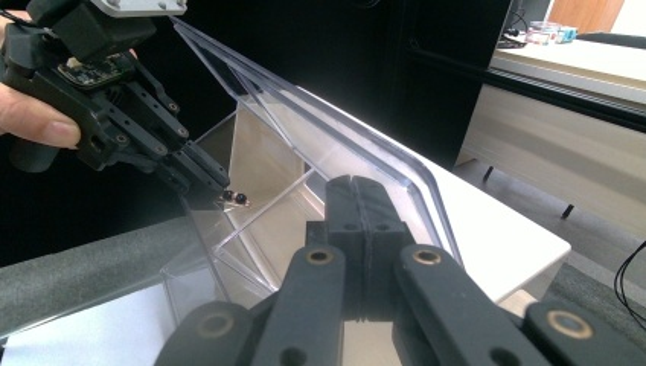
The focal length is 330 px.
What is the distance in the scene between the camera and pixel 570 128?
4.006ft

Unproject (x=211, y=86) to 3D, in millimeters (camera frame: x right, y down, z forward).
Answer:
(-365, -315, 1082)

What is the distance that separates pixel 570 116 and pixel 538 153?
18.5 centimetres

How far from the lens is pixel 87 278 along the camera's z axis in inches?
47.78

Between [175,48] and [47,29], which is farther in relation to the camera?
[175,48]

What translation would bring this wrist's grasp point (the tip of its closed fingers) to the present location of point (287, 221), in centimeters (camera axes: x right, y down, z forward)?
(-4.5, 3.4, 23.3)

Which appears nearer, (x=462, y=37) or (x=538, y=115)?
(x=462, y=37)

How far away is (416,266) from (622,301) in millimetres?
1587

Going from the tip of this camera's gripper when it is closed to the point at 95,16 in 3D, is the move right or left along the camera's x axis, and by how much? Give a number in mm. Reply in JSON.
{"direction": "left", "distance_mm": 127}

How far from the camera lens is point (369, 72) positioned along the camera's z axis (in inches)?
51.11

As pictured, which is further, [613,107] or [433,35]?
[433,35]

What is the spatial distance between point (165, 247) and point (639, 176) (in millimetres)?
1731

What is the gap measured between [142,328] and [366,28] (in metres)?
1.149

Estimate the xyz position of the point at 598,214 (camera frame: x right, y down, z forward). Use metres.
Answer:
(1.035, 0.119, 1.234)

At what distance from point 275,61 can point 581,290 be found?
1385 millimetres

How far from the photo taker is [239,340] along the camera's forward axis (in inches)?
1.99

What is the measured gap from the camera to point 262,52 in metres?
1.074

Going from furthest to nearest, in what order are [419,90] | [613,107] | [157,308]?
[419,90] → [613,107] → [157,308]

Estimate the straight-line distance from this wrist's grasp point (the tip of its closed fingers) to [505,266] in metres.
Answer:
0.082

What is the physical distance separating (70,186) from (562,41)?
2061mm

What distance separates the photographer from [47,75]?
0.567 ft

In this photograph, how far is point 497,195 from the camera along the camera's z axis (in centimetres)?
173.1

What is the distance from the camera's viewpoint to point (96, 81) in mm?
190

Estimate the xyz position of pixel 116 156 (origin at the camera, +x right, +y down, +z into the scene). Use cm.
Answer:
(-12.0, -1.5, 19.2)

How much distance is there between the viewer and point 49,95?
0.572 ft

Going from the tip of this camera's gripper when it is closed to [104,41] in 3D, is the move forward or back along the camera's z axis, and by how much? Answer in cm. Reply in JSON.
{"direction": "forward", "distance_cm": 6.4}

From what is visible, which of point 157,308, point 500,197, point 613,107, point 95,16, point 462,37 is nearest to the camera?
point 95,16
